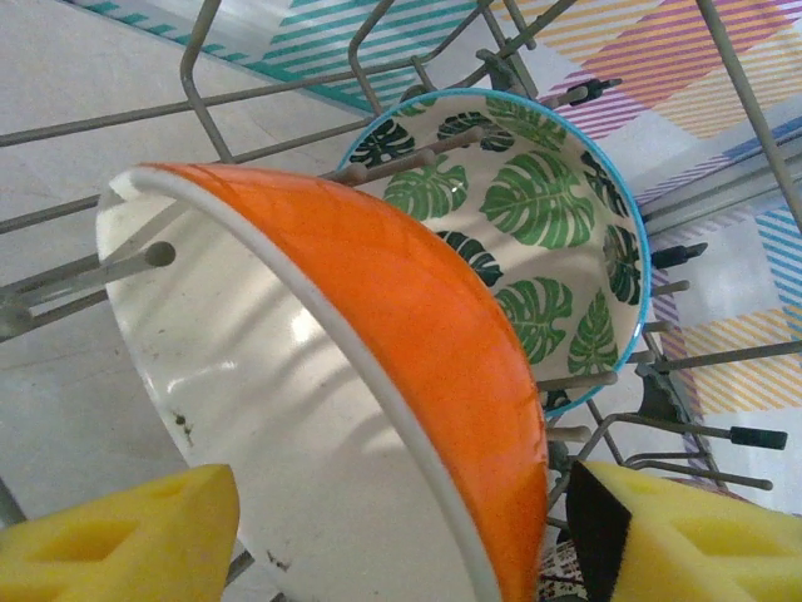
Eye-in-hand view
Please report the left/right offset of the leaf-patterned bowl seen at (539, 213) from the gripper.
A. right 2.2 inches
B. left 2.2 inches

A

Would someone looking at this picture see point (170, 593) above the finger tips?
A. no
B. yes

A

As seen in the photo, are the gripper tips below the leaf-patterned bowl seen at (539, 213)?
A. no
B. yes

B

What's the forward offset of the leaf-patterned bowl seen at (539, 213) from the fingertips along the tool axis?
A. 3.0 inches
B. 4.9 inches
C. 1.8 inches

B

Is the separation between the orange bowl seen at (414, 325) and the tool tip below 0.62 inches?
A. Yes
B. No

B

